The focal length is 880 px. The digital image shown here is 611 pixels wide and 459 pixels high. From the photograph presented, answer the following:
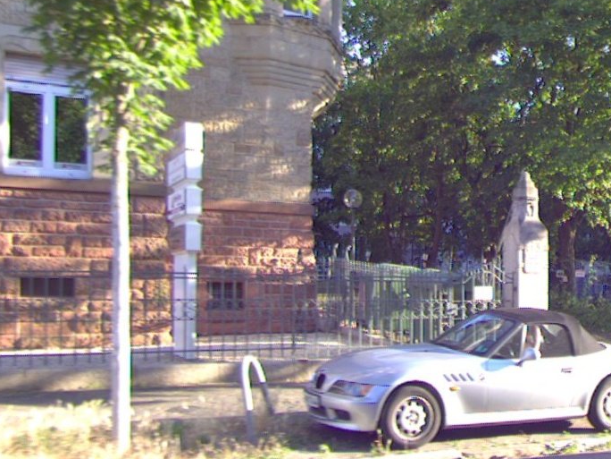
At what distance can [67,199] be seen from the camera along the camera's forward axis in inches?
640

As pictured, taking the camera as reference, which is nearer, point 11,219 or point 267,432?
point 267,432

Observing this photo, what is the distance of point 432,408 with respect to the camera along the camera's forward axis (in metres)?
8.58

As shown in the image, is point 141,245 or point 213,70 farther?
point 213,70

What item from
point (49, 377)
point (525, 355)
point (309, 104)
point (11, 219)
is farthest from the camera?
point (309, 104)

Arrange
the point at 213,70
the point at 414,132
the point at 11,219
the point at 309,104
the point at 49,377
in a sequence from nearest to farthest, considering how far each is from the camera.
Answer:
1. the point at 49,377
2. the point at 11,219
3. the point at 213,70
4. the point at 309,104
5. the point at 414,132

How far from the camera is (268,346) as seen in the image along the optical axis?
14386mm

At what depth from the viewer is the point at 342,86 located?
3526 cm

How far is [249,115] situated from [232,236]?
2.45 metres

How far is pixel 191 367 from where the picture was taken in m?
12.8

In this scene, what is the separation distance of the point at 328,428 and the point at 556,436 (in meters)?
2.33

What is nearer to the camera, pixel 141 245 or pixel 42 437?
pixel 42 437

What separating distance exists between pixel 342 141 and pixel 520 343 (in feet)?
92.3

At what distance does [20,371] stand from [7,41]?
21.0 ft

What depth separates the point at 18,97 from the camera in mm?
22400

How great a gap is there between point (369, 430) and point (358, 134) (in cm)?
3007

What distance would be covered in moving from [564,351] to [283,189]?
36.3 feet

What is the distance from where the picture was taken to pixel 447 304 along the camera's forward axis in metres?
14.0

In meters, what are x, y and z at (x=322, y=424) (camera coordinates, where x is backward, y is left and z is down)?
(-8.96, -0.18, 1.88)

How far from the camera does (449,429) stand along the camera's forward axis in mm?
8881

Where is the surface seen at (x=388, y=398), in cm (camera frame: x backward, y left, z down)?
(-851, -79, 156)

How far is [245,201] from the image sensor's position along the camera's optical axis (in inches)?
755

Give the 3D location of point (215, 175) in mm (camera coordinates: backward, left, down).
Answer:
(-19055, 1708, -1029)
